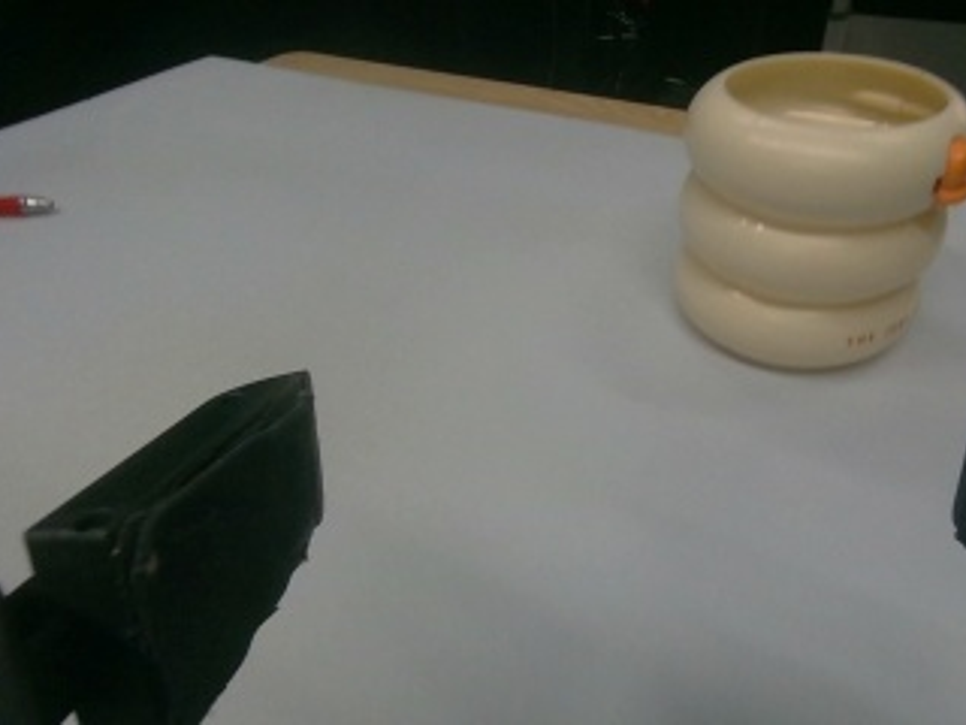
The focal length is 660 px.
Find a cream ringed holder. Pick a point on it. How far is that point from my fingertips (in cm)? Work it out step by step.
Where the fingertips would meet: at (621, 400), depth ≈ 11.2 cm
Cream ringed holder: at (822, 212), depth ≈ 22.1 cm
Ahead = object depth - fingertip depth = 22.1 - 11.2 = 10.9 cm
Right of the fingertips ≈ 7.6 cm
Down from the fingertips ≈ -5.7 cm
Straight-line distance = √(ahead² + right² + down²) = √(10.9² + 7.6² + (-5.7)²) = 14.5 cm
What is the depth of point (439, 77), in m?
0.629
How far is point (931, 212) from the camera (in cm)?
23.3
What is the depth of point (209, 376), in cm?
28.2
